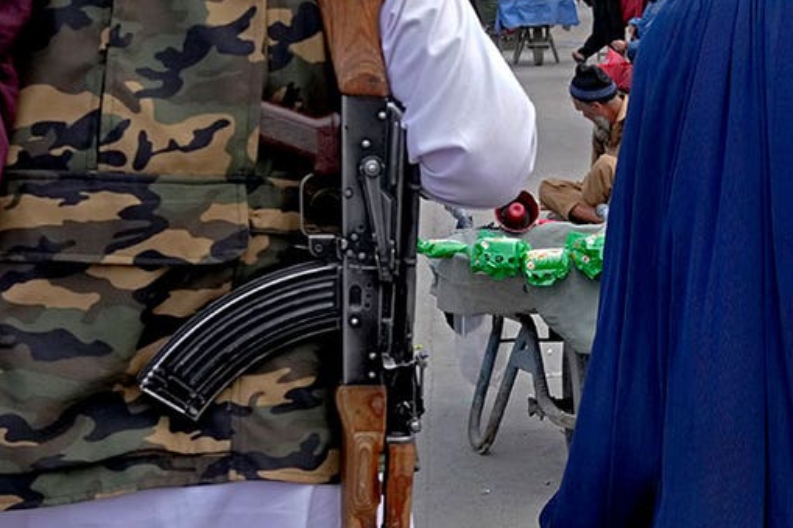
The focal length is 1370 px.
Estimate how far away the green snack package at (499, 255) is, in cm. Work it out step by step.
Edge pixels: (470, 257), (527, 257)
Physical span ~ 16.5 cm
Span in pixels = 527 - 470 = 57 px
Distance = focal length * physical span / span in pixels = 1370 * 16.5 / 57 = 396.6 cm
